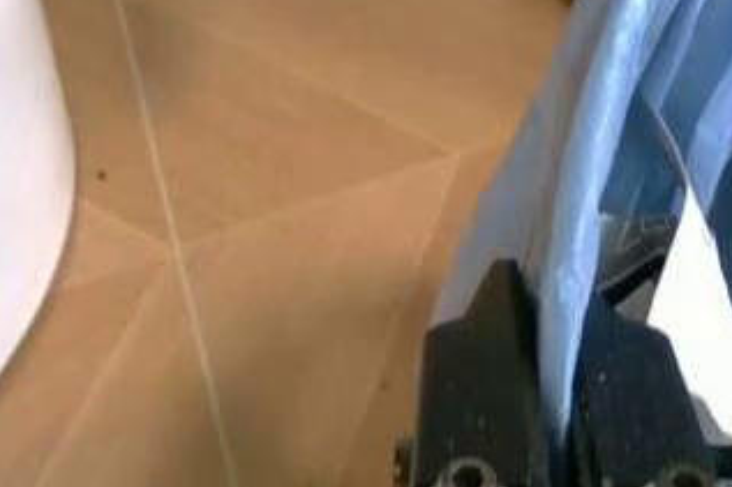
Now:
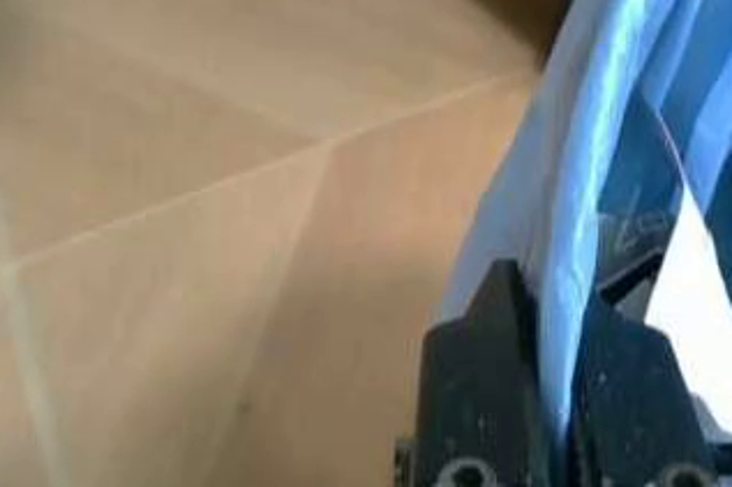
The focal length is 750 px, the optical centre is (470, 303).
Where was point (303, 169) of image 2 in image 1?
[432, 178]
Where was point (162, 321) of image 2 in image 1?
[310, 306]
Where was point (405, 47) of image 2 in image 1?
[524, 71]
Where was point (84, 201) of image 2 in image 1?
[241, 196]
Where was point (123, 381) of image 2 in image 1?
[276, 357]
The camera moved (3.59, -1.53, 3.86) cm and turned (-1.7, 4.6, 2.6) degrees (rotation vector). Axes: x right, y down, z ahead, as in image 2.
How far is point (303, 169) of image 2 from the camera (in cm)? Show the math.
Match in image 1: (432, 178)
Lens distortion: small, but non-square pixels can throw off triangulation
Estimated depth ≈ 48.9 cm
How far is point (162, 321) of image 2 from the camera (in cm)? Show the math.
Match in image 1: (310, 306)
Lens distortion: small
Without the rotation = (310, 306) rotated by (1.7, -4.6, -2.6) degrees = (246, 292)
Shift in x = 246 - 162 = 84 px
Pixels from centre = 246 - 470 = -224 px
Depth = (focal length · move right - pixels from centre · move ahead) / shift = (750 · 3.59 - (-224) · 3.86) / 84 = (2692.5 - (-864.64)) / 84 = 3557.14 / 84 = 42.3 cm
